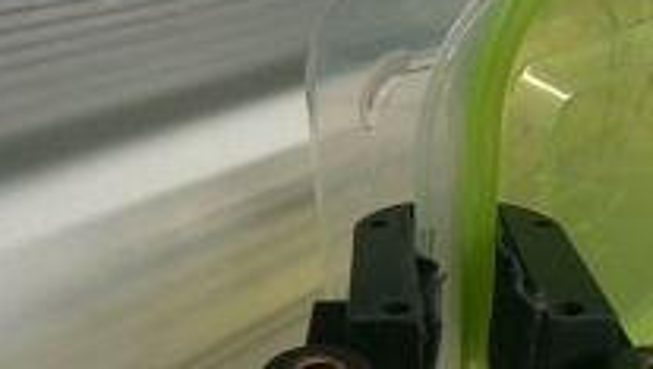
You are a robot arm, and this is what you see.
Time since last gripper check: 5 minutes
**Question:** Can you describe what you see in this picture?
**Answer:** Two black gripper fingers are positioned on either side of the edge of clear and green see-through plastic items, with a blurry, streaked grey and beige surface to the left.

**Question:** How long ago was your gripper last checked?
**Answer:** 5 minutes ago.

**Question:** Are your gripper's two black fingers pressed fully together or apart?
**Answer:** They are apart, with a gap between them.

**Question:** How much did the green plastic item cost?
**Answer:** I can't tell that from the photo.

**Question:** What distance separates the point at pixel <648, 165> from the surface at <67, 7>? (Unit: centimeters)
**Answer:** 21.1 centimetres

